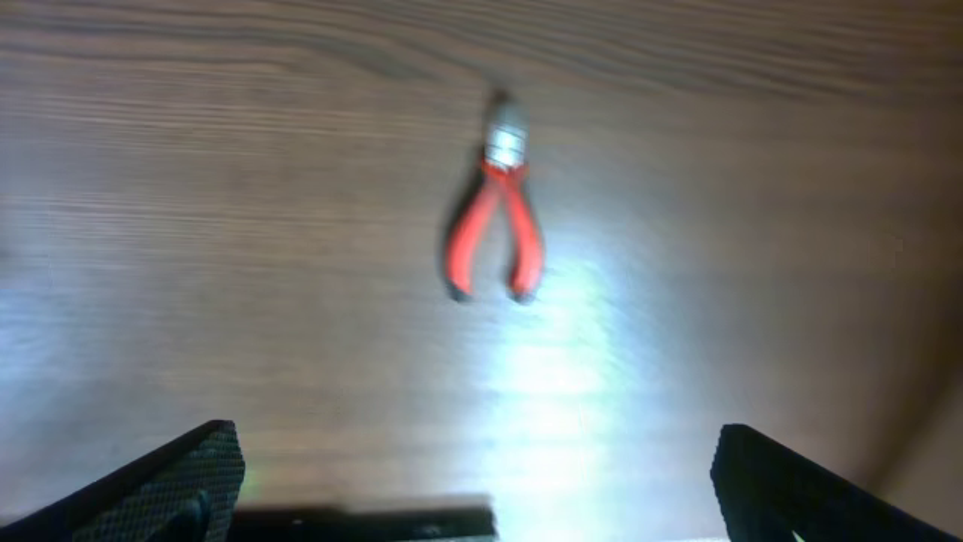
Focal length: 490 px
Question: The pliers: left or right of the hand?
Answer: Right.

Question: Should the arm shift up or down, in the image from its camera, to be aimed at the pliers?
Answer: Up.

